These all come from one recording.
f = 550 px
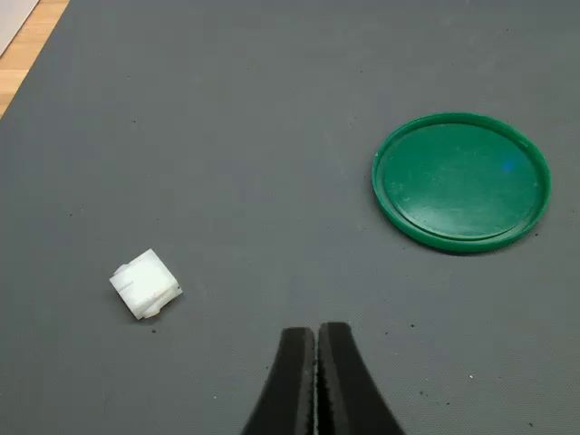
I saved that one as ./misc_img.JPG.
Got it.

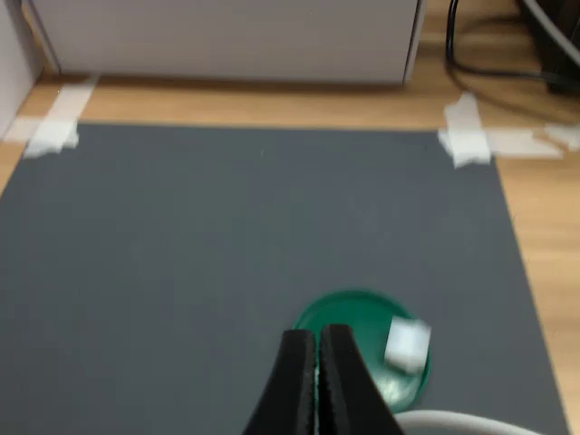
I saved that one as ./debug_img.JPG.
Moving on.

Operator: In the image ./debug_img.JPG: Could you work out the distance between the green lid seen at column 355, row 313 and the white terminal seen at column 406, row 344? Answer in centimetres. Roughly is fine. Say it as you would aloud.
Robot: Four centimetres.
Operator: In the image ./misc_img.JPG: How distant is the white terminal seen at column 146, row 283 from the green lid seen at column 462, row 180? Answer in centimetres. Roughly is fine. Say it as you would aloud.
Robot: Sixteen centimetres.
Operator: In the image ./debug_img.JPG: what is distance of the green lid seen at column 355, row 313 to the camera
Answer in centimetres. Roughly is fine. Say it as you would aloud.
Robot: Thirty-five centimetres.
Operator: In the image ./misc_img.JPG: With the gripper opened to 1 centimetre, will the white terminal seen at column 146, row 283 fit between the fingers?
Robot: No.
